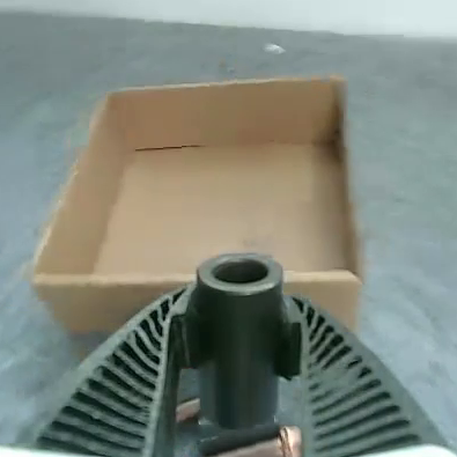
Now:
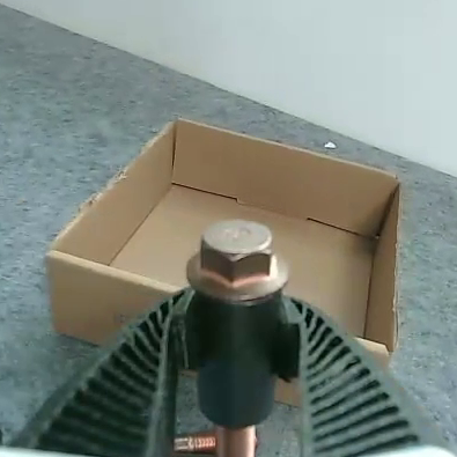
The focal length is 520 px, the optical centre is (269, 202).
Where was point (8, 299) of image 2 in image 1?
[17, 315]
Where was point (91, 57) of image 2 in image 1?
[7, 31]
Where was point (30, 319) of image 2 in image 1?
[43, 329]
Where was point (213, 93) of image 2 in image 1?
[141, 28]
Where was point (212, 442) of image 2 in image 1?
hidden
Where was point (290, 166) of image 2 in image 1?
[234, 96]
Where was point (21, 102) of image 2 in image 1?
out of view
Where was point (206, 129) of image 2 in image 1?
[139, 87]
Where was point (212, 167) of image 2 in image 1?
[160, 121]
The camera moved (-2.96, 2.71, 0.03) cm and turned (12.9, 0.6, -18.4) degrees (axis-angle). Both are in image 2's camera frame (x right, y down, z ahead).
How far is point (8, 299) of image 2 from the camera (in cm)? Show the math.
Same point in image 1: (17, 315)
Lens distortion: small
With the camera's turn undone = (17, 315) rotated by (-12.9, -0.6, 18.4) degrees = (-49, 349)
Disparity in x = -49 - 8 = -57 px
Pixels from centre = -49 - 269 = -318 px
Depth = (focal length · move right - pixels from centre · move ahead) / disparity = (520 · (-2.96) - (-318) · 0.03) / (-57) = (-1539.2 - (-9.54)) / (-57) = -1529.66 / (-57) = 26.8 cm
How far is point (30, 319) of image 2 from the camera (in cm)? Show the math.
Same point in image 1: (43, 329)
Lens distortion: small
With the camera's turn undone = (43, 329) rotated by (-12.9, -0.6, 18.4) degrees = (-29, 373)
Disparity in x = -29 - 30 = -59 px
Pixels from centre = -29 - 269 = -298 px
Depth = (focal length · move right - pixels from centre · move ahead) / disparity = (520 · (-2.96) - (-298) · 0.03) / (-59) = (-1539.2 - (-8.94)) / (-59) = -1530.26 / (-59) = 25.9 cm
